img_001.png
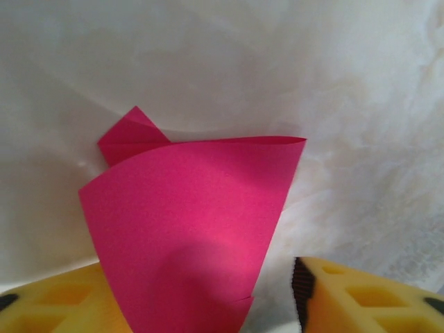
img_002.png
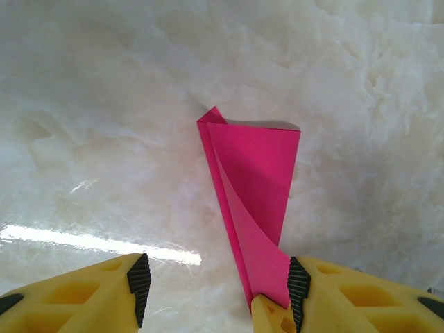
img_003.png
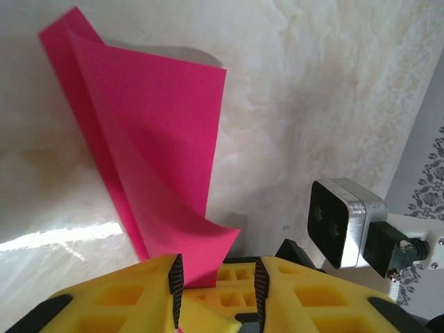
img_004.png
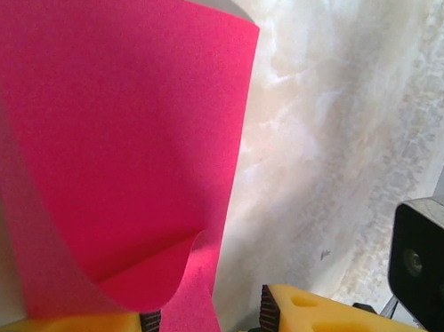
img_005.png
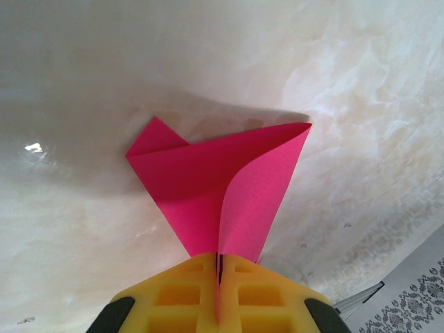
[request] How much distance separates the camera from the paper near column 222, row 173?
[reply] 9.8 centimetres
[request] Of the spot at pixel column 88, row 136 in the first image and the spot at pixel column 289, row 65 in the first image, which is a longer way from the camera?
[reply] the spot at pixel column 289, row 65 in the first image
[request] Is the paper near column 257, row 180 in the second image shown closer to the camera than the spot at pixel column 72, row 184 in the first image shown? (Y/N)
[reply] N
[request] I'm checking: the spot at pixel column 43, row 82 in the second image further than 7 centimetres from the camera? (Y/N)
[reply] Y
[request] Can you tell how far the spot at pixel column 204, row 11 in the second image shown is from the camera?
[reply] 14.5 centimetres
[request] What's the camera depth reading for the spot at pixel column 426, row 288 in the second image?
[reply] 36.3 centimetres
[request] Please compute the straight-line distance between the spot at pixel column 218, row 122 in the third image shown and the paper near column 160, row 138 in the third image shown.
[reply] 3.1 centimetres
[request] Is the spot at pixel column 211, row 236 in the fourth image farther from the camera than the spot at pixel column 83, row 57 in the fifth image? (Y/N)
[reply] Y
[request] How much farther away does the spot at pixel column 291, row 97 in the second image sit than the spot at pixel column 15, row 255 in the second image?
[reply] 4.4 centimetres
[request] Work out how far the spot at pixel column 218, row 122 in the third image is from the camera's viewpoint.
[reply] 13.1 centimetres
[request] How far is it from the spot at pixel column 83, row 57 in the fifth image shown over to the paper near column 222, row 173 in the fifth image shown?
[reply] 5.5 centimetres
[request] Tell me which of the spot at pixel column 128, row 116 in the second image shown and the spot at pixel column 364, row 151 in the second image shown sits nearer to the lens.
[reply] the spot at pixel column 128, row 116 in the second image shown
